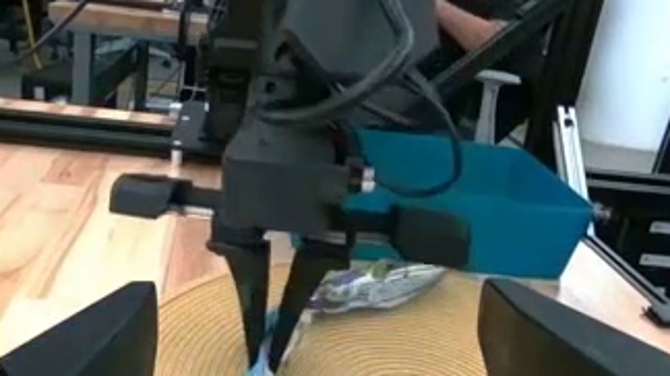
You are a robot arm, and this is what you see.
Query: Of pixel column 307, row 333 and pixel column 131, row 207, which is a longer way from the camera?
Result: Pixel column 307, row 333.
Query: Find the distance between pixel column 104, row 306 and the camera.
Result: About 9.1 centimeters.
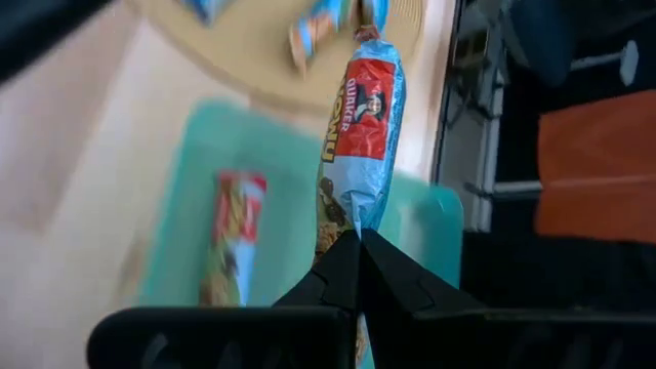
Query: Of pixel column 458, row 243 and pixel column 16, row 233, which is a longer way from the camera?
Result: Pixel column 458, row 243.
Query: Find the distance between pixel column 417, row 30 and the camera.
Result: About 40.3 centimeters.
